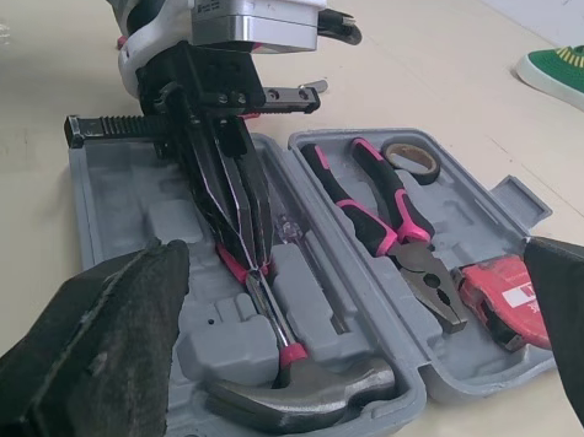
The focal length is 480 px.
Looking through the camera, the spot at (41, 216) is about 252 mm away.
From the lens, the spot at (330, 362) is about 201 mm away.
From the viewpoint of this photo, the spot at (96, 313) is 66 mm away.
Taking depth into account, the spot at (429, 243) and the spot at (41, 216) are 203 mm apart.
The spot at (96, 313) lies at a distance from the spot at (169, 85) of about 182 mm.
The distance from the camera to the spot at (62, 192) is 269 mm.
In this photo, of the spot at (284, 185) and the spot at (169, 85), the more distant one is the spot at (284, 185).
